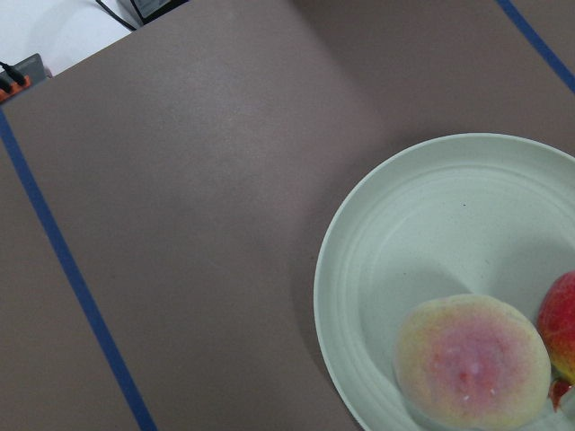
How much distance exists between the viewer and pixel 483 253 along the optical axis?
0.948ft

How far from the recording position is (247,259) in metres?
0.30

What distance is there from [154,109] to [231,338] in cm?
18.6

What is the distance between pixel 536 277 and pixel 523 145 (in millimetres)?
91

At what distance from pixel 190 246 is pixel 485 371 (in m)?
0.20

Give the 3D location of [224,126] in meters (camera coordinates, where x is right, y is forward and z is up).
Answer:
(-0.050, 0.324, 0.069)

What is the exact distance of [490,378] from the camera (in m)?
0.21

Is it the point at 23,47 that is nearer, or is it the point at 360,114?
the point at 360,114

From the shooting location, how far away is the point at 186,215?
310 mm

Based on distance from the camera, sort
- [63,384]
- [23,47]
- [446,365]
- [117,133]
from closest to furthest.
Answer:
[446,365] → [63,384] → [117,133] → [23,47]

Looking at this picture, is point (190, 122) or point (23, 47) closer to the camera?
point (190, 122)

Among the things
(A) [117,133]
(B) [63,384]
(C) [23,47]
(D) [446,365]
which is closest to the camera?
(D) [446,365]

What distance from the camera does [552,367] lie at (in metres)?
0.25

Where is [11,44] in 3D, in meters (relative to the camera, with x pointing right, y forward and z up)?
(-0.303, 0.452, 0.186)

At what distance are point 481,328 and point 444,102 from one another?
18.2 cm

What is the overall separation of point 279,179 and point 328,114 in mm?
64

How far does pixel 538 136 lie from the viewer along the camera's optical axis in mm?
312

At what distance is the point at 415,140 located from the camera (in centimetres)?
31.5

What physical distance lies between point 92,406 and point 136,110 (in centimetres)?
22.0

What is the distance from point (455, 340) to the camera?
214 mm

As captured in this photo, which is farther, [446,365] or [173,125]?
[173,125]

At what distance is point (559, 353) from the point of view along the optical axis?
0.772 ft

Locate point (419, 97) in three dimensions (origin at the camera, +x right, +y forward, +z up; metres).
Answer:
(0.102, 0.323, 0.091)
